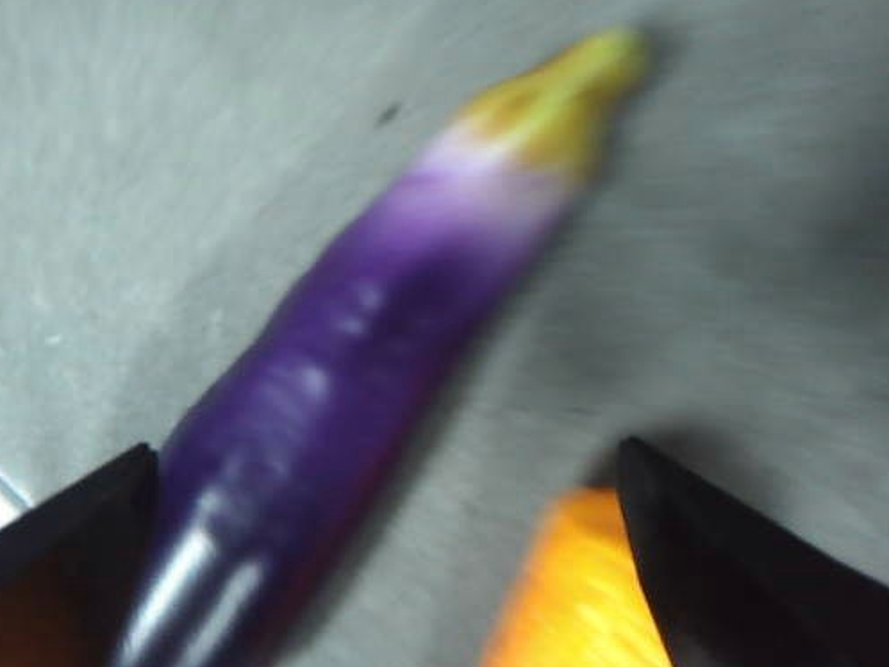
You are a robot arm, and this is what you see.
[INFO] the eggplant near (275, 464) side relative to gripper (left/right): Left.
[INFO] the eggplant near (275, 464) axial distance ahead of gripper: 0.047 m.
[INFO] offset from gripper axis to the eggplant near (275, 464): Left 0.026 m; down 0.032 m.
